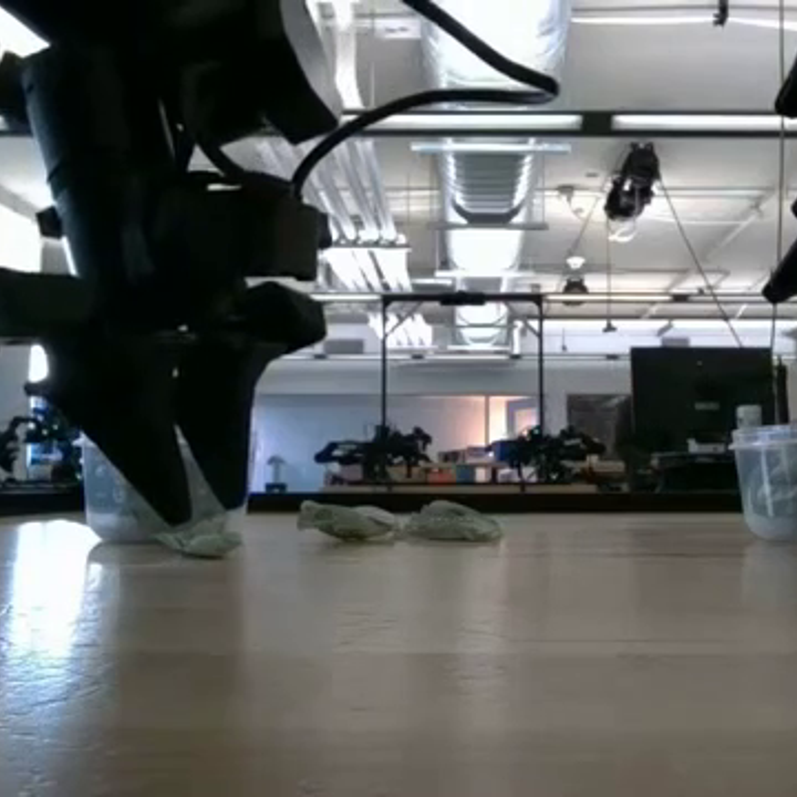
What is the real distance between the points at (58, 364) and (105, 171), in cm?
8.4
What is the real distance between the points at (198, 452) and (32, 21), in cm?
20.6
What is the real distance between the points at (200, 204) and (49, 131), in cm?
8.3
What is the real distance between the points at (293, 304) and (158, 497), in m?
0.120
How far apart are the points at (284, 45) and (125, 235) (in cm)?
10.0
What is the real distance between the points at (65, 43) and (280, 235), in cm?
13.2
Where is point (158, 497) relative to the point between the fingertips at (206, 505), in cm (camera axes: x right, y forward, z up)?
-1.4, -1.7, 0.6
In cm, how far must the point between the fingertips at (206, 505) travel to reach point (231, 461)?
2.3
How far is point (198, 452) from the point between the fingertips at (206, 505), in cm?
3.2
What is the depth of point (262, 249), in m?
0.279
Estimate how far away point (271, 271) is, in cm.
32.6
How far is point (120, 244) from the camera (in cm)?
29.7
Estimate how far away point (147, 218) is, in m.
0.291
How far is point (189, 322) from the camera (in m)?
0.344
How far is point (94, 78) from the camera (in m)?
0.304
